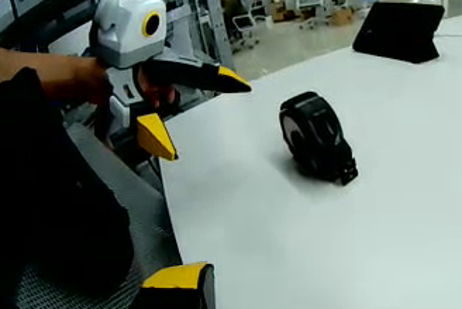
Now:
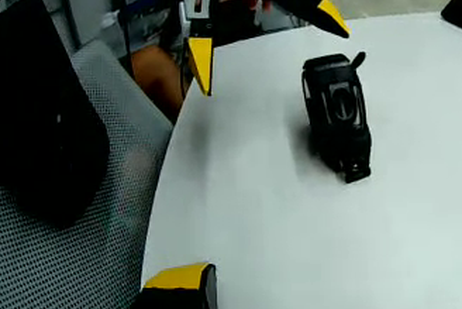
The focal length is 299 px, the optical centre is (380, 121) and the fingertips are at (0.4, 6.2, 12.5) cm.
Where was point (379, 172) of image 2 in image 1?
[364, 173]
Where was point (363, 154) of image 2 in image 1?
[349, 160]
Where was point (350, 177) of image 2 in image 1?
[344, 180]
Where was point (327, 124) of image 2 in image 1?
[318, 144]
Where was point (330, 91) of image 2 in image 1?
[315, 117]
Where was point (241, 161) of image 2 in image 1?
[240, 198]
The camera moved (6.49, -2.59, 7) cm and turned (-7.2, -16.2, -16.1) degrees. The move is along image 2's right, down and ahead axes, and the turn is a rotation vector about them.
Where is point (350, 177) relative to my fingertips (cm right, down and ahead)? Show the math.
Same point in image 1: (344, 180)
Lens distortion: small
With the camera's turn undone = (344, 180) rotated by (7.2, 16.2, 16.1) degrees = (418, 142)
Parallax in x = 418 - 350 = 68 px
Pixels from centre = 418 - 380 = 38 px
Depth = (focal length × move right - pixels from centre × move ahead) / parallax = (299 × 6.49 - 38 × 7) / 68 = (1940.51 - 266) / 68 = 1674.51 / 68 = 24.6 cm
Right of the camera = (x - centre x) × depth / focal length = (350 - 380) × 24.6 / 299 = -2.5 cm
Down from the camera = (y - centre y) × depth / focal length = (177 - 121) × 24.6 / 299 = 4.6 cm
Offset = (right, down, depth) - fingertips = (-2.5, 4.6, 24.6) - (0.4, 6.2, 12.5) = (-2.9, -1.6, 12.1) cm
Between the fingers? no
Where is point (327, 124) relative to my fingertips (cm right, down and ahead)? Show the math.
Same point in image 1: (318, 144)
Lens distortion: small
With the camera's turn undone = (318, 144) rotated by (7.2, 16.2, 16.1) degrees = (404, 101)
Parallax in x = 404 - 327 = 77 px
Pixels from centre = 404 - 380 = 24 px
Depth = (focal length × move right - pixels from centre × move ahead) / parallax = (299 × 6.49 - 24 × 7) / 77 = (1940.51 - 168) / 77 = 1772.51 / 77 = 23.0 cm
Right of the camera = (x - centre x) × depth / focal length = (327 - 380) × 23.0 / 299 = -4.1 cm
Down from the camera = (y - centre y) × depth / focal length = (124 - 121) × 23.0 / 299 = 0.2 cm
Offset = (right, down, depth) - fingertips = (-4.1, 0.2, 23.0) - (0.4, 6.2, 12.5) = (-4.5, -6.0, 10.5) cm
Between the fingers? no
